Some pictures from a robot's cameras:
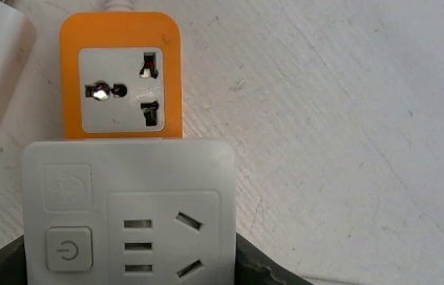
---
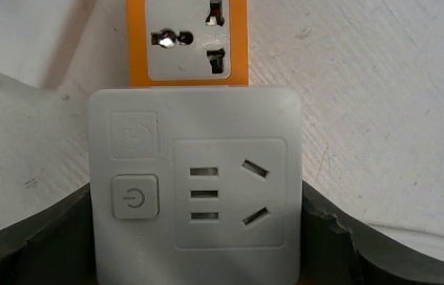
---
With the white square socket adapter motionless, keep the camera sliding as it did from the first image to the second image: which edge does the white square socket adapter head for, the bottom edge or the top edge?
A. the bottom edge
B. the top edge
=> B.
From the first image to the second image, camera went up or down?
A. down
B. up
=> A.
